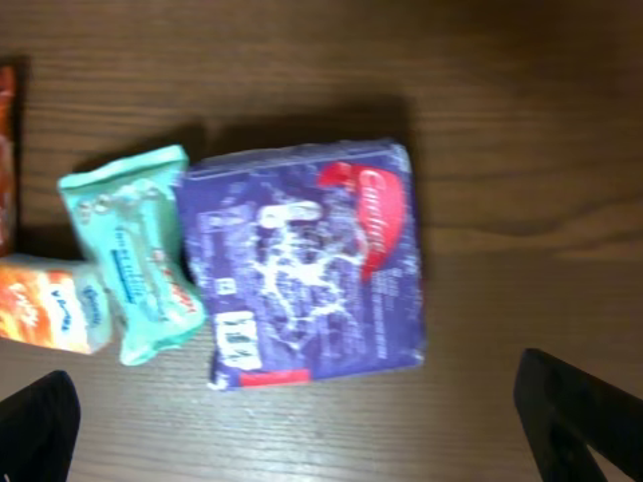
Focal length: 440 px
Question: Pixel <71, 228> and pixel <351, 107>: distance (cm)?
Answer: 19.7 cm

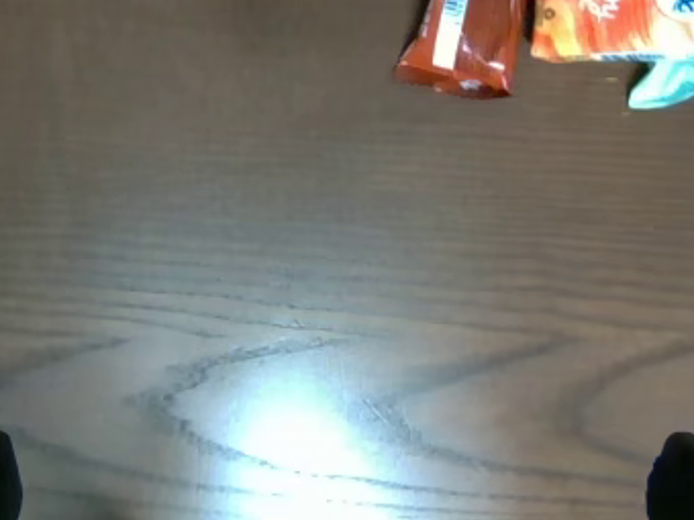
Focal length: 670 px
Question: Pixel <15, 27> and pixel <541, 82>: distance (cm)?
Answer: 24.0 cm

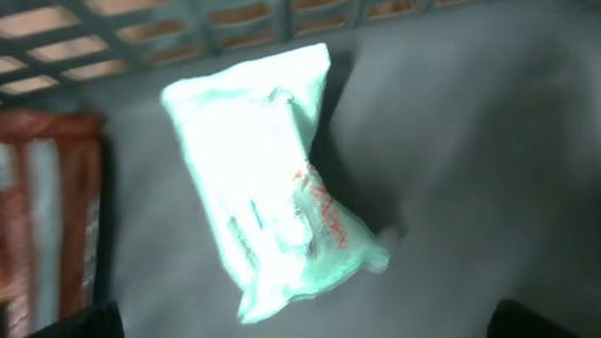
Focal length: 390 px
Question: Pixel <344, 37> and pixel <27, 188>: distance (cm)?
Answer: 17.2 cm

